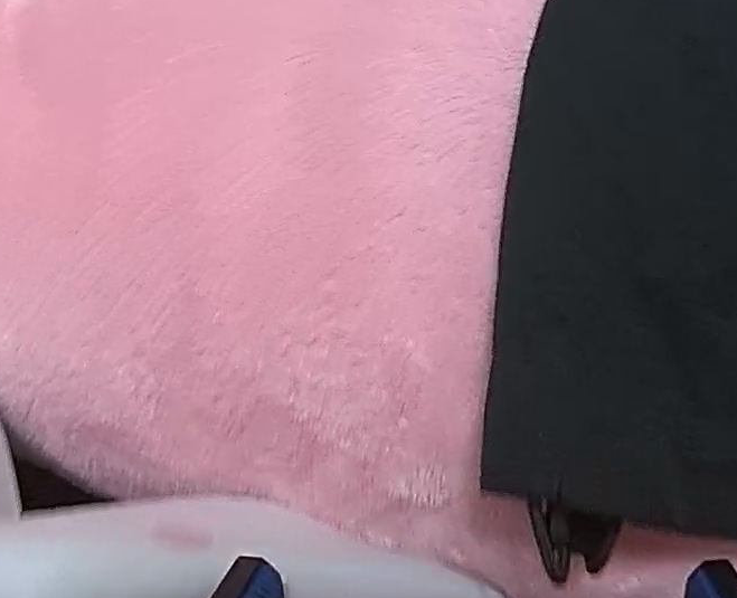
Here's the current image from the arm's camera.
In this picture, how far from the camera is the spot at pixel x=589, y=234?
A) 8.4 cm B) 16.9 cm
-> B)
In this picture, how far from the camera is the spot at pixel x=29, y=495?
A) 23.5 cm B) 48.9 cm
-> A)
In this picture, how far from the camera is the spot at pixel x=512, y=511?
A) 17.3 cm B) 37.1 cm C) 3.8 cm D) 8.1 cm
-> A)
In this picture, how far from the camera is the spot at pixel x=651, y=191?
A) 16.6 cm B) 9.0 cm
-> A)
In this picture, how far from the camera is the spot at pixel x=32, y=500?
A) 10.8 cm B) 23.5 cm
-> B)
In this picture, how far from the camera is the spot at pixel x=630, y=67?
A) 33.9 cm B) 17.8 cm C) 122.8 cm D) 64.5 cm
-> B)
